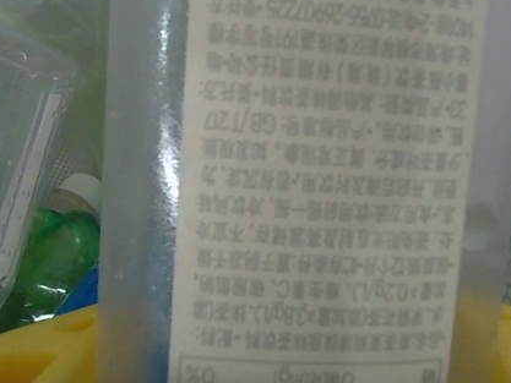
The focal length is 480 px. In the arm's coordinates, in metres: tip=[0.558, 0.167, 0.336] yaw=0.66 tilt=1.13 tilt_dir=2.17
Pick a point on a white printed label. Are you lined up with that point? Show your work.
White printed label: pixel (324, 140)
Spot straight below the gripper: (281, 319)
Offset right in the picture: about -0.001 m
Offset up in the picture: about 0.004 m
Picture right, in the arm's axes = (cos(yaw), sin(yaw)) = (cos(0.66), sin(0.66)) = (0.790, 0.613)
Picture up, in the arm's axes = (-sin(yaw), cos(yaw)) = (-0.613, 0.790)
Move = offset right * picture right + offset up * picture up = -0.001 * (0.790, 0.613) + 0.004 * (-0.613, 0.790) = (-0.003, 0.003) m
Target = tip + move = (0.558, 0.167) + (-0.003, 0.003) = (0.555, 0.170) m
Length of the move = sqrt((-0.003)^2 + 0.003^2) = 0.004 m
Lined up (within 0.02 m)? 0.004 < 0.02, so yes
